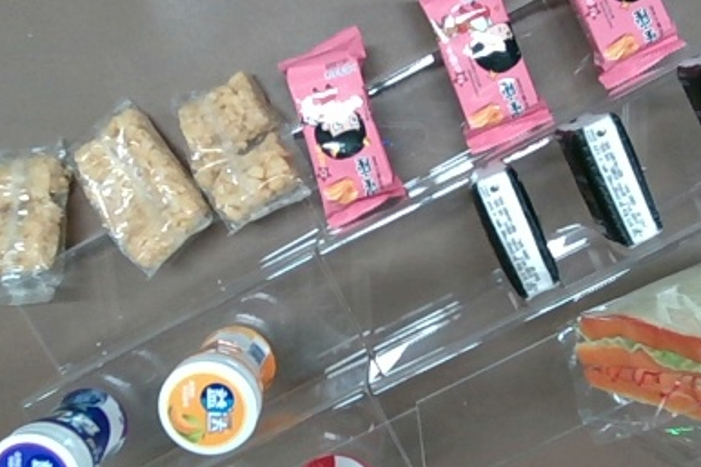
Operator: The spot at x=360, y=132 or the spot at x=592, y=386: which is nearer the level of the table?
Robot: The spot at x=360, y=132
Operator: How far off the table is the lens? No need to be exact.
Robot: 0.54 meters
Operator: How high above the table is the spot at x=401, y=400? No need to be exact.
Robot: 0.00 meters
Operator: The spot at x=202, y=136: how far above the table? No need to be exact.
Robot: 0.03 meters
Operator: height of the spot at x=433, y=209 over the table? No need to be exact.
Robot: 0.00 meters
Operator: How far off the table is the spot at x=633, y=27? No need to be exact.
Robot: 0.07 meters
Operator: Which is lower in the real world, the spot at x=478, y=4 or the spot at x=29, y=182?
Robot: The spot at x=29, y=182
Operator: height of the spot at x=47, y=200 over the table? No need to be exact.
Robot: 0.03 meters
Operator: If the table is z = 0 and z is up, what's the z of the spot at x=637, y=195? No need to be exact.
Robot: 0.15 meters
